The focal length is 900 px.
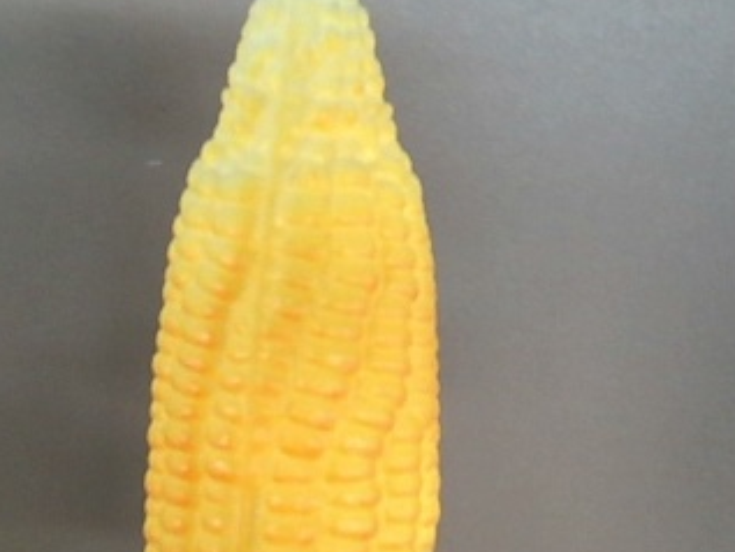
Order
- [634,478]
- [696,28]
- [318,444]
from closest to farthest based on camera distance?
[318,444] < [696,28] < [634,478]

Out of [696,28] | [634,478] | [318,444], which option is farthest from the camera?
[634,478]

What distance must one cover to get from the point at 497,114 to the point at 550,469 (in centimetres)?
13.2

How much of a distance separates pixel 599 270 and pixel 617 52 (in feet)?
0.24

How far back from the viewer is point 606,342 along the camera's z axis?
320 mm

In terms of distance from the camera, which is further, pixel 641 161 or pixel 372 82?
pixel 641 161

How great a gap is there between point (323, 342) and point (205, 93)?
0.20 m

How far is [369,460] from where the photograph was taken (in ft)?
0.41

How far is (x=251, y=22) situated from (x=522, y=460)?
23.7cm

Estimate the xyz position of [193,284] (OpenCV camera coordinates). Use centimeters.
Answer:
(-2.5, 0.1, 12.8)

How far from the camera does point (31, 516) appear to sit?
0.34 metres

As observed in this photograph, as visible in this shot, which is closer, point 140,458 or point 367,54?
point 367,54

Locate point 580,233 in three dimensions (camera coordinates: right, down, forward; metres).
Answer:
(0.073, -0.015, 0.310)

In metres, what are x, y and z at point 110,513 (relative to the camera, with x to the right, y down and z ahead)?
(-0.100, 0.092, 0.343)

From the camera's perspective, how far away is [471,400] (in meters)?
0.33

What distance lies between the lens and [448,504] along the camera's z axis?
1.108ft

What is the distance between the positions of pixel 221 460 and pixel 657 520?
0.26 m

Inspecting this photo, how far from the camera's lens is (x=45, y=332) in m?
0.32

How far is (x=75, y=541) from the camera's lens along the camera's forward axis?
34.7cm

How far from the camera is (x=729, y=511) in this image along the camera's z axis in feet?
1.10

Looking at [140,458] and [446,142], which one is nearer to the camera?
[446,142]

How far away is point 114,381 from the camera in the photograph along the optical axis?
0.33 m
